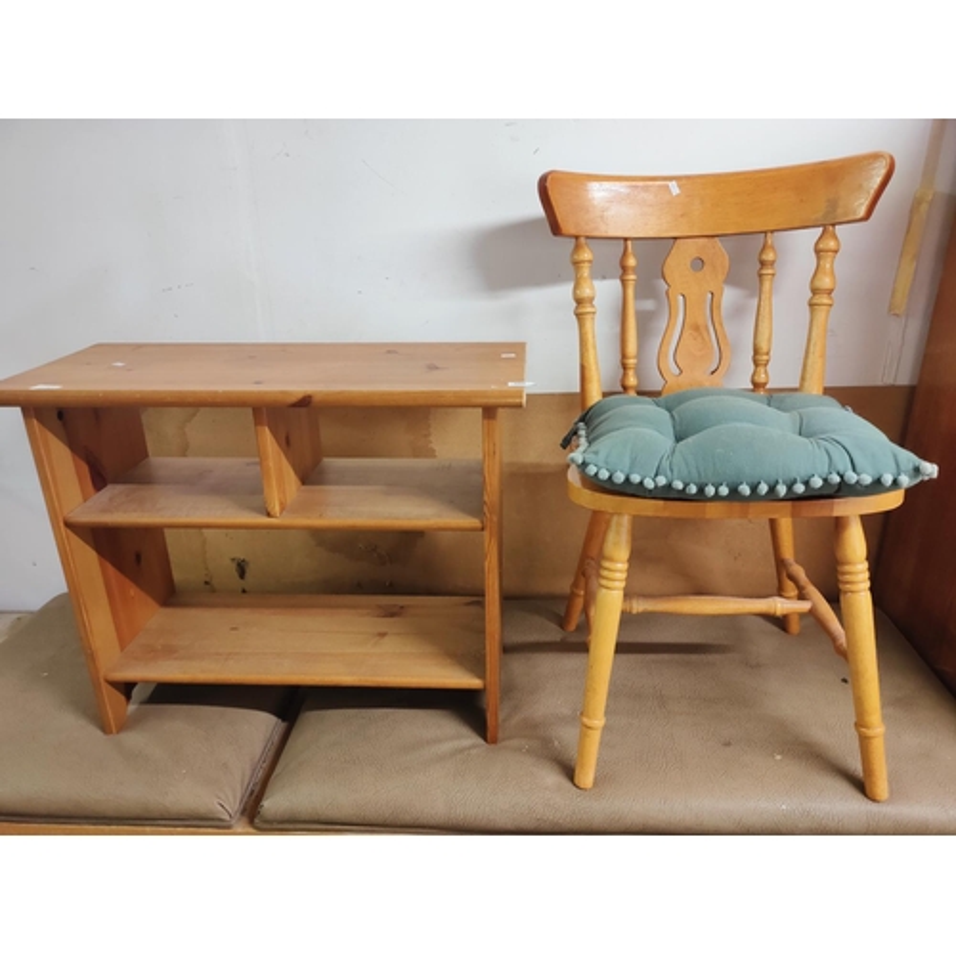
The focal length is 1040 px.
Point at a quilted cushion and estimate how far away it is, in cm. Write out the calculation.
Position in the image: (737, 446)
Edge pixels: (564, 438), (935, 469)
Size in the image = √((935 − 564)² + (469 − 438)²) = 372 px
Real size ≈ 41.1 cm
Depth = focal length × real size / size in the image = 1040 × 41.1 / 372 = 114.9 cm
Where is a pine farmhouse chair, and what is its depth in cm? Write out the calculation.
Position in the image: (723, 423)
Edge pixels: (700, 176), (872, 796)
Size in the image = √((872 − 700)² + (796 − 176)²) = 643 px
Real size ≈ 77.1 cm
Depth = focal length × real size / size in the image = 1040 × 77.1 / 643 = 124.7 cm
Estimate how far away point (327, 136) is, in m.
1.48
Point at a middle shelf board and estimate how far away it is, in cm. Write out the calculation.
Position in the image: (308, 507)
Edge pixels: (67, 515), (480, 496)
Size in the image = √((480 − 67)² + (515 − 496)²) = 413 px
Real size ≈ 53.4 cm
Depth = focal length × real size / size in the image = 1040 × 53.4 / 413 = 134.5 cm
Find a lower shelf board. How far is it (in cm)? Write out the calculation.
Position in the image: (308, 641)
Edge pixels: (106, 672), (484, 641)
Size in the image = √((484 − 106)² + (672 − 641)²) = 379 px
Real size ≈ 52.8 cm
Depth = focal length × real size / size in the image = 1040 × 52.8 / 379 = 144.9 cm
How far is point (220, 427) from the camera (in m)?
1.62
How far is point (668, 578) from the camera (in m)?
1.69
